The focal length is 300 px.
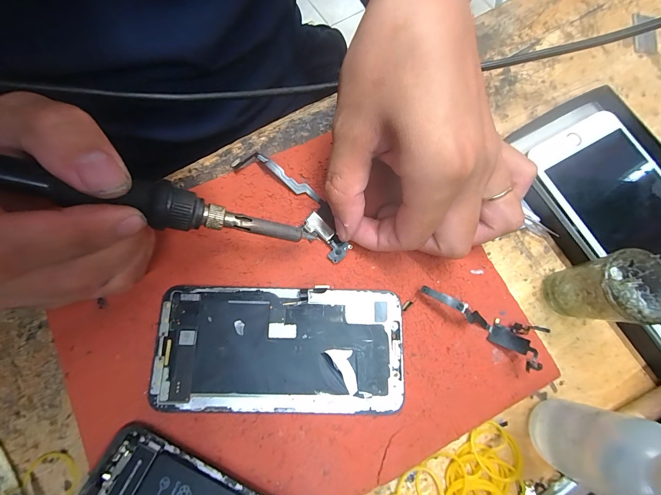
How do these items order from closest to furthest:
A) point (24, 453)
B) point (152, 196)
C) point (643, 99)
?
1. point (152, 196)
2. point (24, 453)
3. point (643, 99)

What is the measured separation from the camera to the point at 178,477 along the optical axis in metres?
0.150

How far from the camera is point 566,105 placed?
0.752 feet

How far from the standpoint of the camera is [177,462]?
0.153 m

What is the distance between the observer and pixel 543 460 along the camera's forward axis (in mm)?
166

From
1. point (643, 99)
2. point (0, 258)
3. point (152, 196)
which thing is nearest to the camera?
point (0, 258)

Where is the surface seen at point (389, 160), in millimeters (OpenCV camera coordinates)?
(29, -43, 148)

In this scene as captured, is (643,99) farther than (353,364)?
Yes

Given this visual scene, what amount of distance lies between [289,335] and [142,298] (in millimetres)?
90

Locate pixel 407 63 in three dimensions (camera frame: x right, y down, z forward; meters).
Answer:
(0.032, -0.077, 0.126)

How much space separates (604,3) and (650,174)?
16.3 centimetres

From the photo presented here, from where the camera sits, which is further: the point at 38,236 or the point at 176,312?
the point at 176,312

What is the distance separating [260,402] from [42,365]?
12.9 centimetres

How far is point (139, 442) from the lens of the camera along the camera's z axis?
156mm

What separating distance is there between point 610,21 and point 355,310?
1.042 feet

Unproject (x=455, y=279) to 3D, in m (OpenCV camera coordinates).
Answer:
(0.079, 0.020, 0.188)

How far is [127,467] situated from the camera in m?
0.152

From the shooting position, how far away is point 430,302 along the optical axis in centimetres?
18.4

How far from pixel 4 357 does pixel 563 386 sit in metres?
0.327

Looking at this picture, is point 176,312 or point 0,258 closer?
point 0,258

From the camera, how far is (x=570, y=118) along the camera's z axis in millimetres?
228

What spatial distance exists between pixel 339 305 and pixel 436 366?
0.067m

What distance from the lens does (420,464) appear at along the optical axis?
165mm
